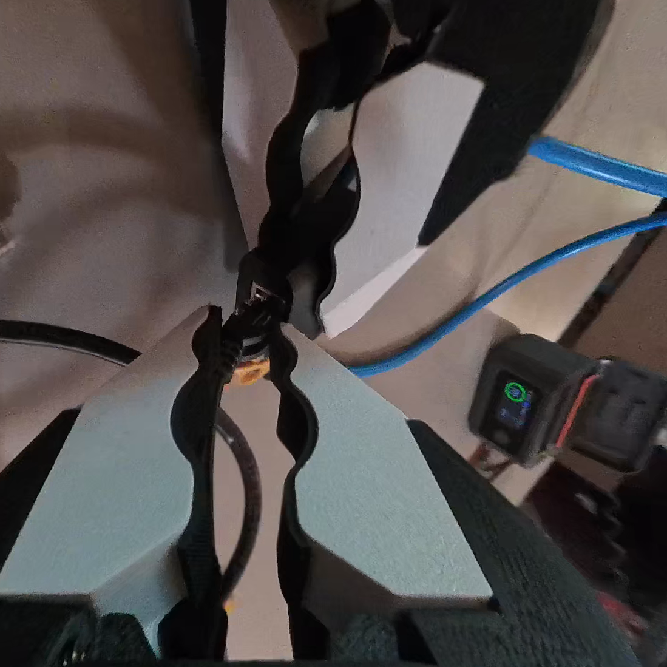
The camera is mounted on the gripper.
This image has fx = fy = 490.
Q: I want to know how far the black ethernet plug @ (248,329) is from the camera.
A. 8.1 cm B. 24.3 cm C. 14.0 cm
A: C.
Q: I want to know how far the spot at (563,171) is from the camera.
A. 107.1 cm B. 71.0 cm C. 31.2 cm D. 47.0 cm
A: C.
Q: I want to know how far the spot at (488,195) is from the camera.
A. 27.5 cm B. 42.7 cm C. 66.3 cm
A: A.
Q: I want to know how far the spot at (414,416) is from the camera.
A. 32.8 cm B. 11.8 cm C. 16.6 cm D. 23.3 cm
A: A.
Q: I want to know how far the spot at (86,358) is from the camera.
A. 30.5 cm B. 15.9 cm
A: B.
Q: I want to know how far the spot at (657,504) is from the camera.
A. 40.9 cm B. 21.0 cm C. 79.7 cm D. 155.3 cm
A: D.
